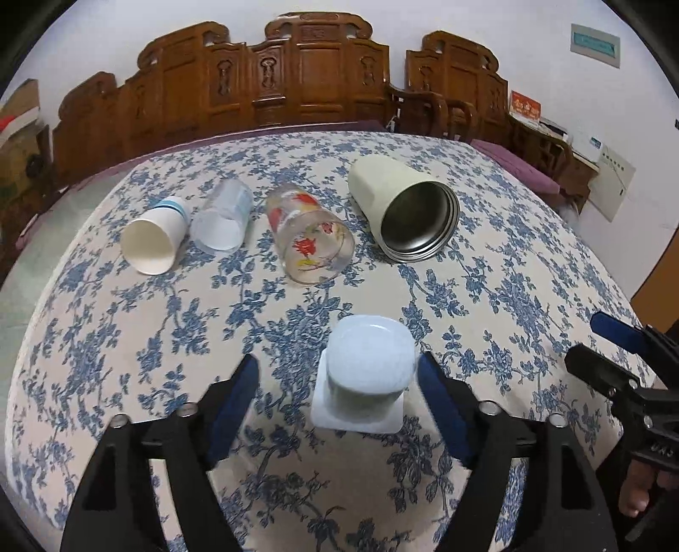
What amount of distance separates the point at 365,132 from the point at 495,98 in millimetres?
1225

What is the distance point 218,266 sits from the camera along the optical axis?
0.252 m

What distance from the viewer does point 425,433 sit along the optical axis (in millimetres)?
154

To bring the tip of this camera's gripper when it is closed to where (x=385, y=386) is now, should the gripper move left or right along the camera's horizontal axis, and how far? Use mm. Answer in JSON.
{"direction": "right", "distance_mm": 22}

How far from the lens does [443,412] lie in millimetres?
84

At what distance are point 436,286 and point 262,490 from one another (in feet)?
0.755

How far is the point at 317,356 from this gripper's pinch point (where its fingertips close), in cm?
6.6

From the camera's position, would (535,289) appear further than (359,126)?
No

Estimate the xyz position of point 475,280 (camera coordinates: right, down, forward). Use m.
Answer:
(0.147, -0.008, 0.254)

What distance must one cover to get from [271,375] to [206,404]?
0.107 m

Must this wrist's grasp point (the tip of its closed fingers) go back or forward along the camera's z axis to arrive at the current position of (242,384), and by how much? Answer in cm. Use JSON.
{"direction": "back", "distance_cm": 3.6}

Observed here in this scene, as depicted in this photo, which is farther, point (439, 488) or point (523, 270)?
point (523, 270)

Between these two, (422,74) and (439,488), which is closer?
(439,488)

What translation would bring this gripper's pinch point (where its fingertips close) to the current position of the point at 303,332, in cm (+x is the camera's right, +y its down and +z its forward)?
(-2.9, 0.0, 7.5)

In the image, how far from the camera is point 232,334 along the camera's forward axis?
0.654 feet

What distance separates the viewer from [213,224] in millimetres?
246

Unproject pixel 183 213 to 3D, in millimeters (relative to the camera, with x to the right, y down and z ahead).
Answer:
(-185, -89, 262)

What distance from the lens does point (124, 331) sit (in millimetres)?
188

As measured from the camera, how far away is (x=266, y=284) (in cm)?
23.7

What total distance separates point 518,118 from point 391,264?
66.47 inches

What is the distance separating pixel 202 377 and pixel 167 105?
1.436 m

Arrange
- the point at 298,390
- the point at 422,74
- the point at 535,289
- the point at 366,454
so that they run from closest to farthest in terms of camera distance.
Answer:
the point at 366,454 → the point at 298,390 → the point at 535,289 → the point at 422,74

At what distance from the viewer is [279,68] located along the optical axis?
892 mm

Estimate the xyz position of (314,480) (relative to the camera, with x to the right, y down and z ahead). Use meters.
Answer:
(-0.016, 0.120, 0.131)

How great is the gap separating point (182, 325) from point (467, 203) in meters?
0.423

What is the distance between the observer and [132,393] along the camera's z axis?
15.1cm

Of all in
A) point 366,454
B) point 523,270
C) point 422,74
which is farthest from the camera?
point 422,74
